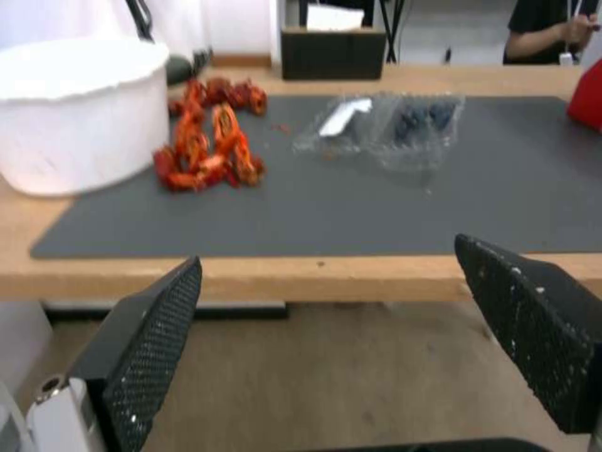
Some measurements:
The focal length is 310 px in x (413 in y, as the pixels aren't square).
Is the white bowl farther from the camera than the spot at x=596, y=120, or is it the other way around?
the spot at x=596, y=120
